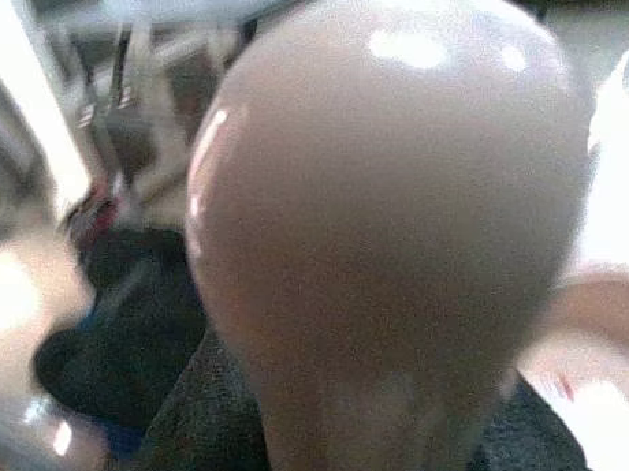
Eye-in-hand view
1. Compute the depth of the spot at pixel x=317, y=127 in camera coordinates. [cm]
4.8
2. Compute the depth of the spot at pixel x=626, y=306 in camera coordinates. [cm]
56.6
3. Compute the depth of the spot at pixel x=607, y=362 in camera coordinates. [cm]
60.2
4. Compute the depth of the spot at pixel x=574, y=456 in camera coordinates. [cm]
7.0
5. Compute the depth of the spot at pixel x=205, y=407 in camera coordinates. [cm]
6.0
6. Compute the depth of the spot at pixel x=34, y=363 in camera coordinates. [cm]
76.8
